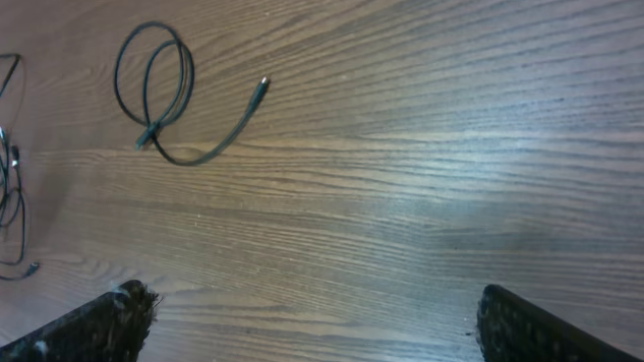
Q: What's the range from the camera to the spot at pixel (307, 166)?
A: 31.2 cm.
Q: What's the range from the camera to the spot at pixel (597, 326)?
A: 21.3 cm.
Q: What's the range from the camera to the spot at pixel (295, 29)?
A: 31.9 cm.
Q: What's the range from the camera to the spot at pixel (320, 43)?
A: 30.6 cm.
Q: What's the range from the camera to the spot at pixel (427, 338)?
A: 26.1 cm.
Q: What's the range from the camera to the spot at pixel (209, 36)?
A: 37.3 cm.
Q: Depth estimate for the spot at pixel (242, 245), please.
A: 34.8 cm.
